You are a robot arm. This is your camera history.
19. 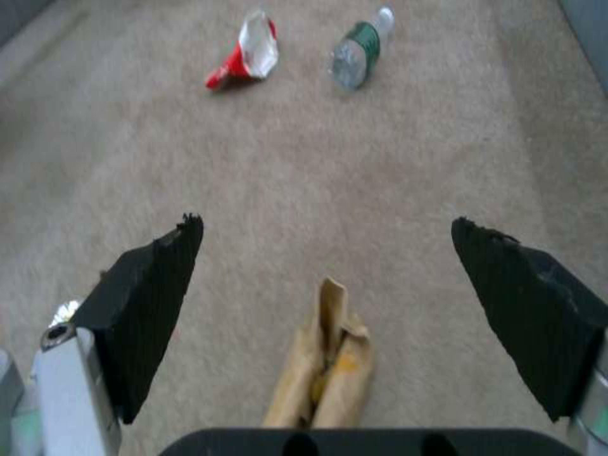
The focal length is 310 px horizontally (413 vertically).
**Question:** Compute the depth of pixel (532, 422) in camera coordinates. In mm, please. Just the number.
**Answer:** 252

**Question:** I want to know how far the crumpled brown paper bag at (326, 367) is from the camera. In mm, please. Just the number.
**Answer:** 250

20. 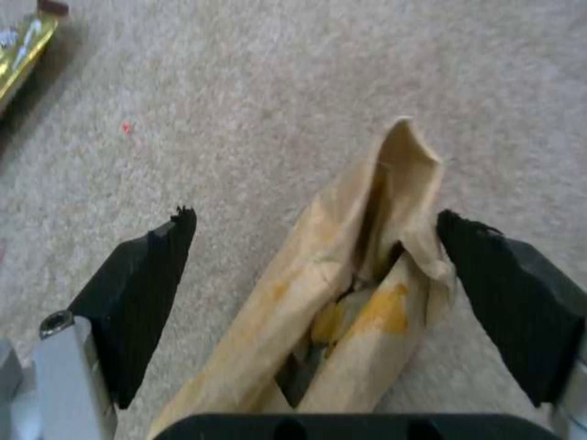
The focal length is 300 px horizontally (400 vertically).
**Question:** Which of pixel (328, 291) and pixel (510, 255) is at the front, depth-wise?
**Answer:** pixel (510, 255)

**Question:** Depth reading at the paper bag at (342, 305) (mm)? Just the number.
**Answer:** 119

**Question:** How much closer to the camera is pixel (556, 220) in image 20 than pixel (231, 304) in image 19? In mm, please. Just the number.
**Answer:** 183

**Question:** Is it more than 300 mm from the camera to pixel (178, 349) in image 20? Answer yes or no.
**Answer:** no

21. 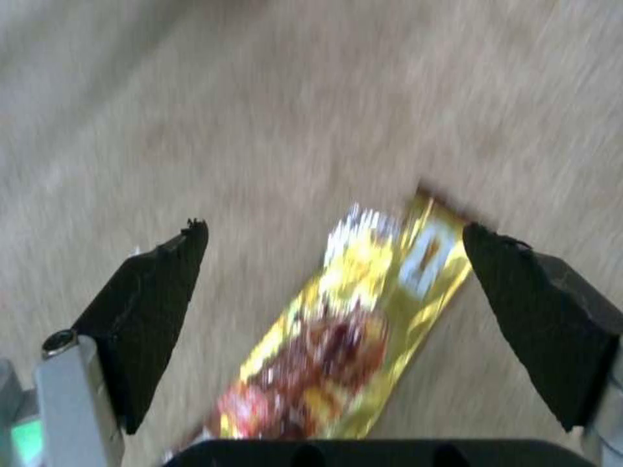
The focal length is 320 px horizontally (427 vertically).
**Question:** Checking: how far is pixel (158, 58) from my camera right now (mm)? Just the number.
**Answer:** 281

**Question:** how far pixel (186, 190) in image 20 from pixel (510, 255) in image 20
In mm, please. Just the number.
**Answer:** 157

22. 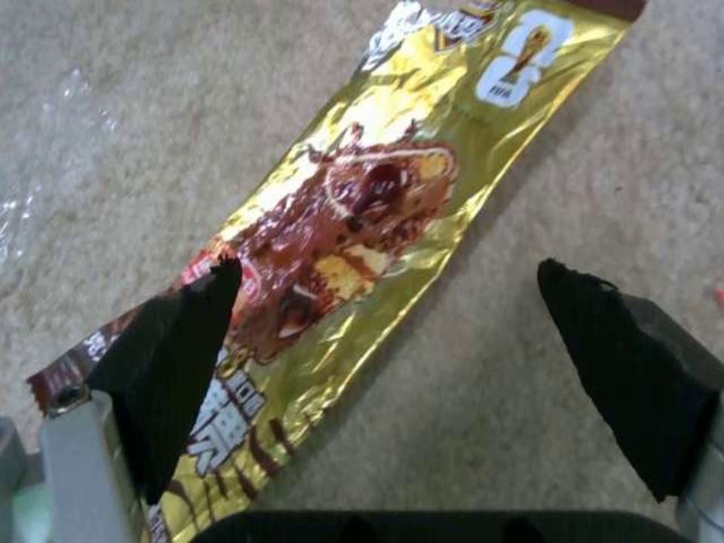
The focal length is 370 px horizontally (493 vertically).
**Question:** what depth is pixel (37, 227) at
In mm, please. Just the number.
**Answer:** 154

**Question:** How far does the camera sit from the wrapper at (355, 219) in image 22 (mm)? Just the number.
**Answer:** 122

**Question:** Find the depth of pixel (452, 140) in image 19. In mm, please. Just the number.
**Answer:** 423

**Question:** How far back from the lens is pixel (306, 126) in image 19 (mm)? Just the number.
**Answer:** 474

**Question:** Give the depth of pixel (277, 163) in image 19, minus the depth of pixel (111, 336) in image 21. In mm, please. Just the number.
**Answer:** 373

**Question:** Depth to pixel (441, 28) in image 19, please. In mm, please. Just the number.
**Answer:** 574

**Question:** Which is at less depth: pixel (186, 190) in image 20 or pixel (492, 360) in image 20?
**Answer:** pixel (492, 360) in image 20

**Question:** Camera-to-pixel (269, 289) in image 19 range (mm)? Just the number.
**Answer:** 341

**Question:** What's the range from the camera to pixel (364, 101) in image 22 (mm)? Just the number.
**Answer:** 134

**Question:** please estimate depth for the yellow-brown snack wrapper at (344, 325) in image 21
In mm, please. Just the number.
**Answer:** 160

